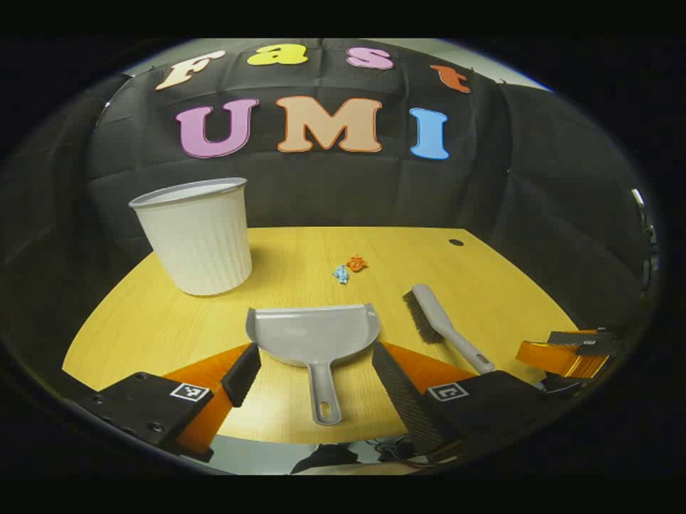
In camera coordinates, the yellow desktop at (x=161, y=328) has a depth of 0.30 m.
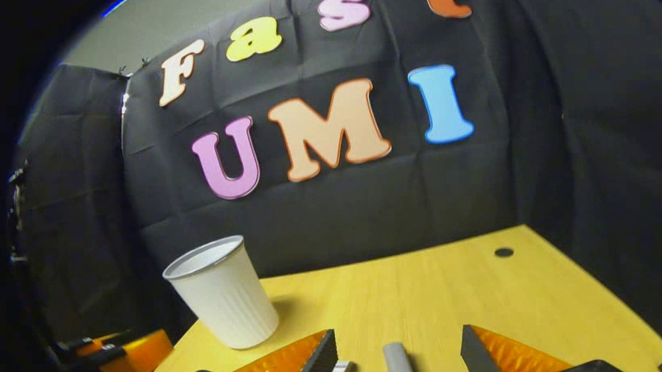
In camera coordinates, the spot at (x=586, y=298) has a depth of 0.18 m.
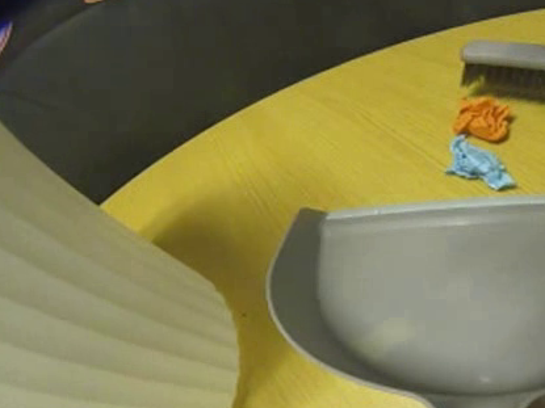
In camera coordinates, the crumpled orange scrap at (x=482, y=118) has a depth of 0.30 m.
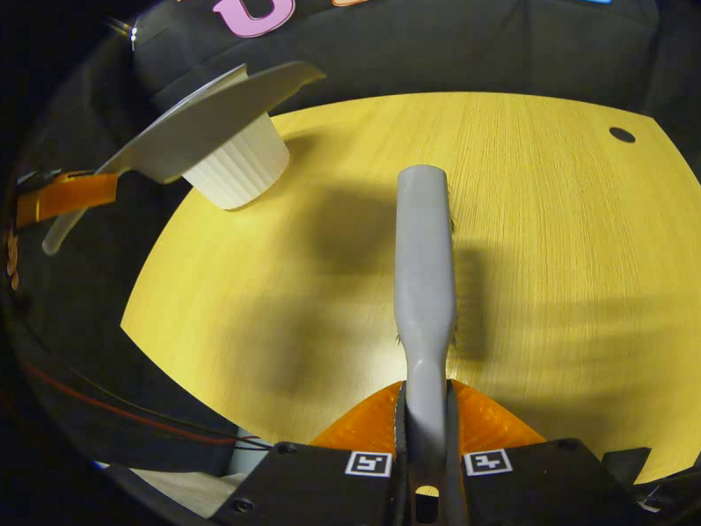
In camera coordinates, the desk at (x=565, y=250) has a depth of 0.18 m.
